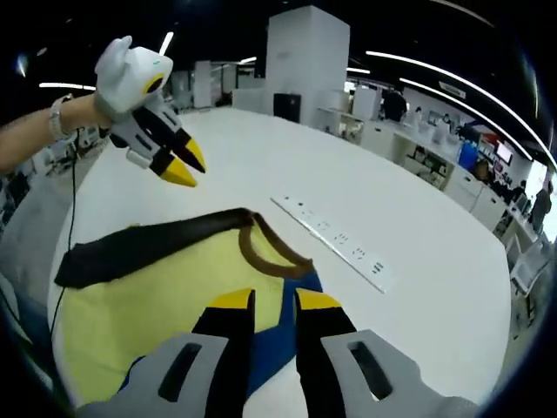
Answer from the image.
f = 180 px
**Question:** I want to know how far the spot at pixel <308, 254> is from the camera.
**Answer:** Roughly 28.4 centimetres.

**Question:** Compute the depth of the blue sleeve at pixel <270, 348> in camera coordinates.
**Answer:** Roughly 15.5 centimetres.

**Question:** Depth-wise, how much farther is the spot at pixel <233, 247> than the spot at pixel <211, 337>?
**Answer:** Roughly 22.0 centimetres.

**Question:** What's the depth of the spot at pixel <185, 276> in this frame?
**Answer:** Roughly 23.1 centimetres.

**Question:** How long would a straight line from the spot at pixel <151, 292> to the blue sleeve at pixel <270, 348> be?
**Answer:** Roughly 17.8 centimetres.

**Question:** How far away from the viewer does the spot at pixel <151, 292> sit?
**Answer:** Roughly 20.0 centimetres.

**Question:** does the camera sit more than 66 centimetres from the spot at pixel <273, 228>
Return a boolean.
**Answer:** False

